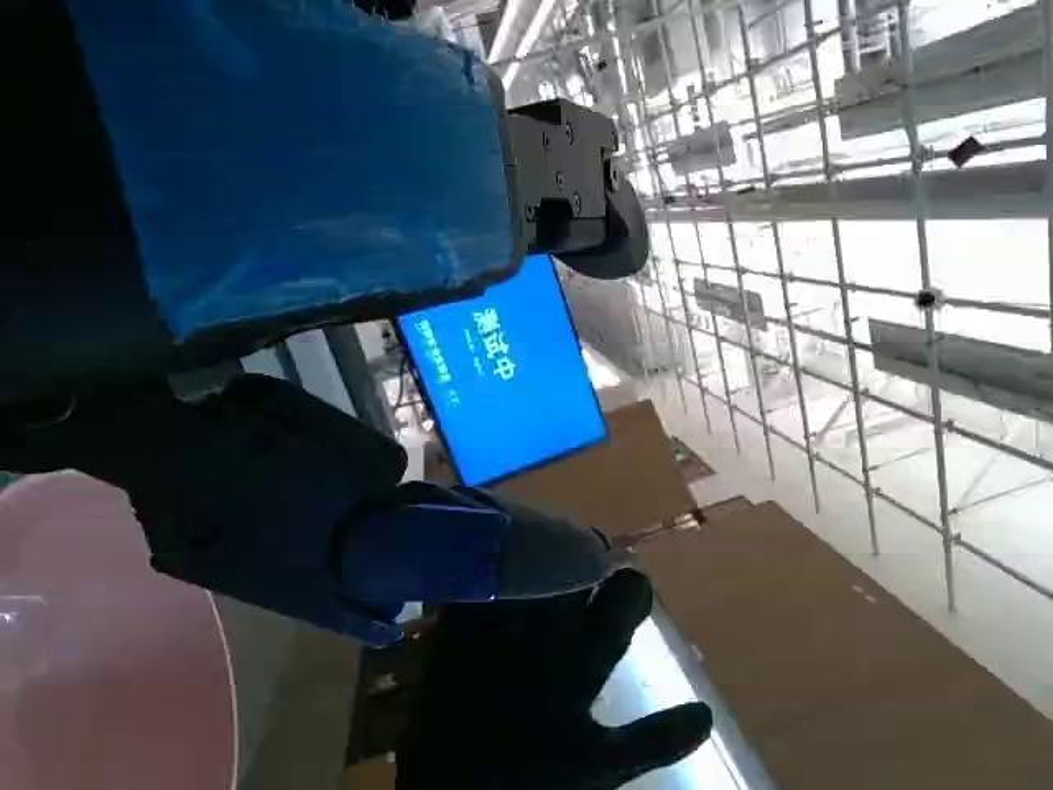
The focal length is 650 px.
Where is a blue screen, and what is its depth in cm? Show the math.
Location: (502, 379)
Edges: (427, 401), (580, 343)
Size in pixels = sqrt((580 - 427)^2 + (401 - 343)^2) = 164 px
Real size ≈ 34.5 cm
Distance = focal length * real size / size in pixels = 650 * 34.5 / 164 = 136.7 cm
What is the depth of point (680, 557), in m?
3.468
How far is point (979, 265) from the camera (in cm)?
261.3
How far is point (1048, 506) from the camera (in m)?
2.685
